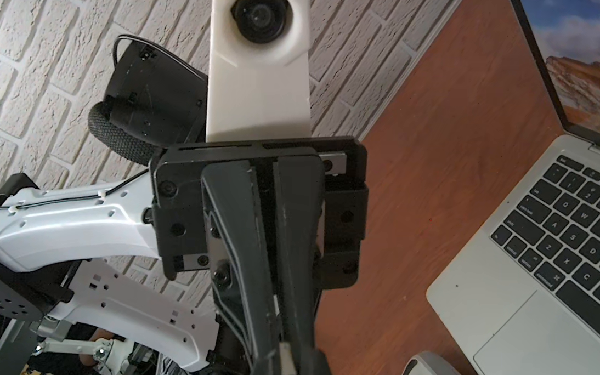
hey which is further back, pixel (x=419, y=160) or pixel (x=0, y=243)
pixel (x=419, y=160)

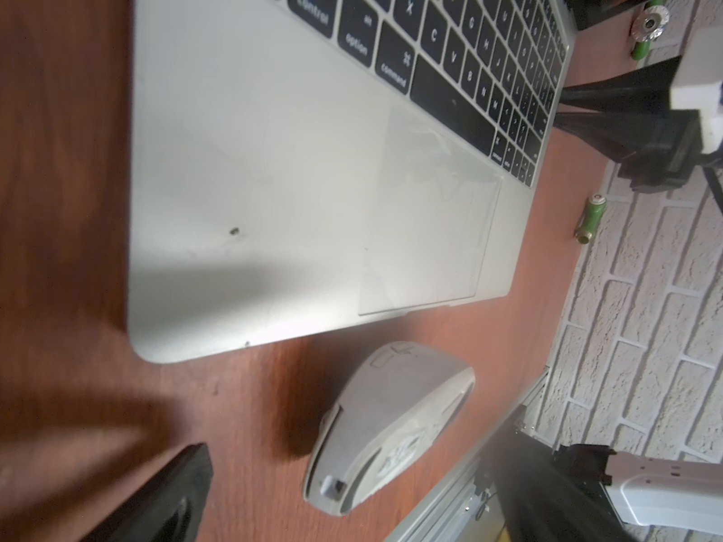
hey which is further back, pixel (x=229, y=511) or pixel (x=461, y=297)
pixel (x=461, y=297)

